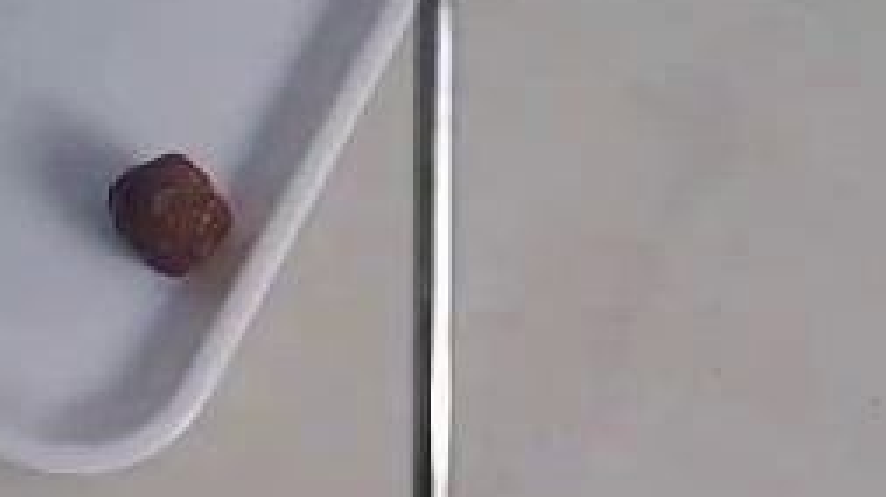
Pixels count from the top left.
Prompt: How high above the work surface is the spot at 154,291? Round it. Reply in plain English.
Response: Its height is 0 cm.

